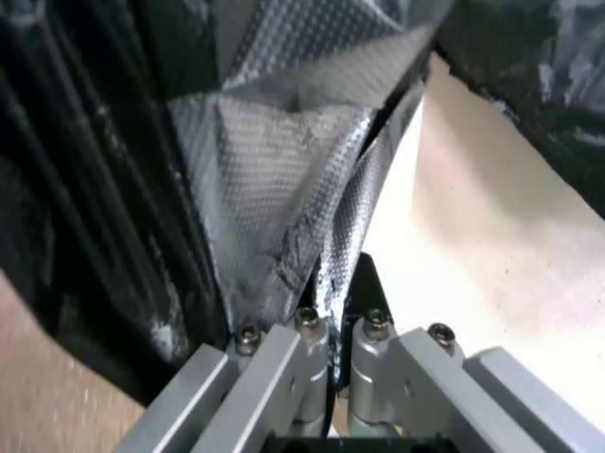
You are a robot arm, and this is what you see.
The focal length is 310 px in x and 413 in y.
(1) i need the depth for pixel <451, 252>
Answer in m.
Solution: about 0.440 m
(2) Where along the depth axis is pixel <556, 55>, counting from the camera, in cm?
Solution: about 24.2 cm
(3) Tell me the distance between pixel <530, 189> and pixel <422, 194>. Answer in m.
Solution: about 0.135 m
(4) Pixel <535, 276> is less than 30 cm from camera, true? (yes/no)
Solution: no
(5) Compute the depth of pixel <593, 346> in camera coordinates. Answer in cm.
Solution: about 33.6 cm
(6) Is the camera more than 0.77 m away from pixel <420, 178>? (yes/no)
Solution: no
